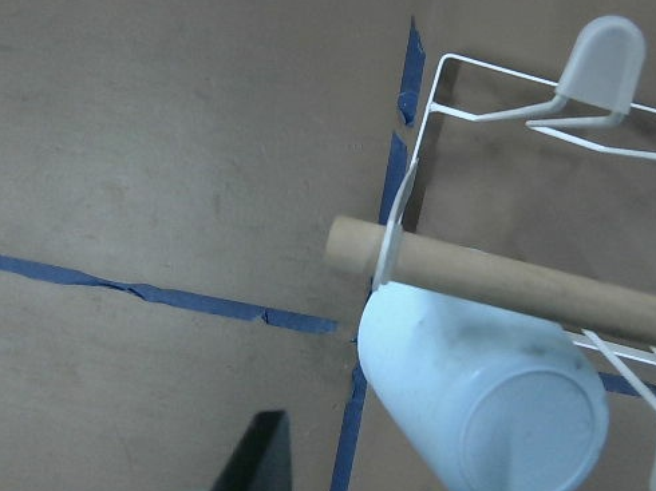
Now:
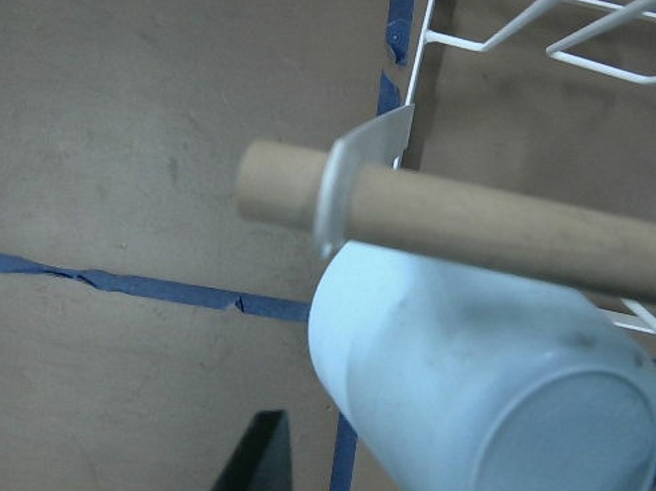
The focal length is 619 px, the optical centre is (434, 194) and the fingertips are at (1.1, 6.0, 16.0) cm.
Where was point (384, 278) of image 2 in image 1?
[410, 306]
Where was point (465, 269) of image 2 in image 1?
[463, 301]
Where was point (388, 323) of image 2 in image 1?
[411, 336]
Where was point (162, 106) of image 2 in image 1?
[210, 151]
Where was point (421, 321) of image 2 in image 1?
[432, 335]
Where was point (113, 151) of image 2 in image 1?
[166, 186]
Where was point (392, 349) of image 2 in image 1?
[413, 354]
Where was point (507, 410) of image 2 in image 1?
[484, 395]
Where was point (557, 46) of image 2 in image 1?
[536, 119]
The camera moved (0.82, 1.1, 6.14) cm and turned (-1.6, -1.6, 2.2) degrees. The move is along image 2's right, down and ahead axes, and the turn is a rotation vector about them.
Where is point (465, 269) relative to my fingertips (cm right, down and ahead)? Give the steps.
In image 1: (463, 301)
Lens distortion: small, but there's too little parallax to triangulate reliably
Depth by eye ~ 15.1 cm
Right of the camera = (x - centre x) * depth / focal length = (465 - 434) * 15.1 / 619 = 0.8 cm
Down from the camera = (y - centre y) * depth / focal length = (269 - 194) * 15.1 / 619 = 1.8 cm
From the fingertips = (right, down, depth) - fingertips = (0.8, 1.8, 15.1) - (1.1, 6.0, 16.0) = (-0.3, -4.2, -0.9) cm
Between the fingers? no
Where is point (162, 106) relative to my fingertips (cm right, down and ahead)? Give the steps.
In image 1: (210, 151)
Lens distortion: small
With the camera's turn undone = (210, 151) rotated by (1.6, 1.6, -2.2) degrees = (227, 142)
Parallax in x = 227 - 162 = 65 px
Pixels from centre = 227 - 434 = -207 px
Depth = (focal length * move right - pixels from centre * move ahead) / parallax = (619 * 0.82 - (-207) * 6.14) / 65 = (507.58 - (-1270.98)) / 65 = 1778.56 / 65 = 27.4 cm
Right of the camera = (x - centre x) * depth / focal length = (162 - 434) * 27.4 / 619 = -12.0 cm
Down from the camera = (y - centre y) * depth / focal length = (106 - 194) * 27.4 / 619 = -3.9 cm
From the fingertips = (right, down, depth) - fingertips = (-12.0, -3.9, 27.4) - (1.1, 6.0, 16.0) = (-13.1, -9.9, 11.4) cm
Between the fingers? no
